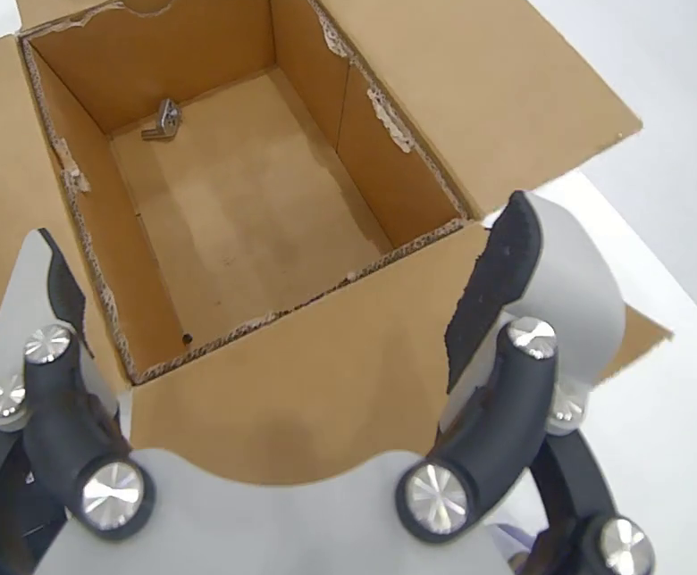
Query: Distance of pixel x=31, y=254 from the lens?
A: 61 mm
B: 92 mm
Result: B
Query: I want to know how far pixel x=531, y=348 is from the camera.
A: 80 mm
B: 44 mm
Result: A
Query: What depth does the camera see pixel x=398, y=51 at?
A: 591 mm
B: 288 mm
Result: B
